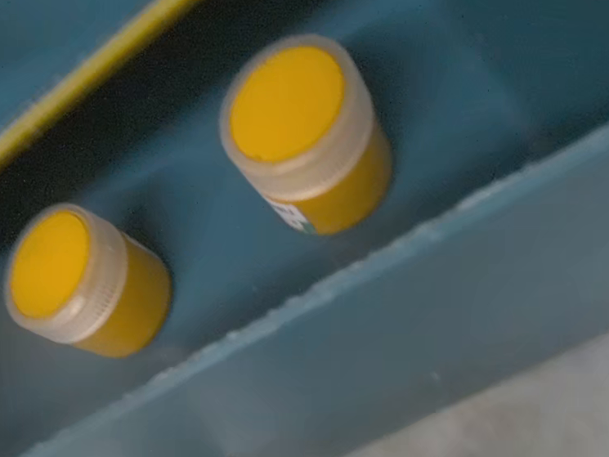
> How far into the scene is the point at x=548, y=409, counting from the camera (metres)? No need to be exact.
0.12 metres.
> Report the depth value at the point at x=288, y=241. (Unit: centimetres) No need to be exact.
15 centimetres from the camera.
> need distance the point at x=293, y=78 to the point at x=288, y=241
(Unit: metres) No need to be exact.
Straight line: 0.04 metres.
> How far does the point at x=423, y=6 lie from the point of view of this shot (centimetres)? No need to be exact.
Maybe 16 centimetres.
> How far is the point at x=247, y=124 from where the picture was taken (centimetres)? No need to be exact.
Roughly 13 centimetres from the viewpoint.
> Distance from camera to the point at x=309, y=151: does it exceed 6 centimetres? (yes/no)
Yes.
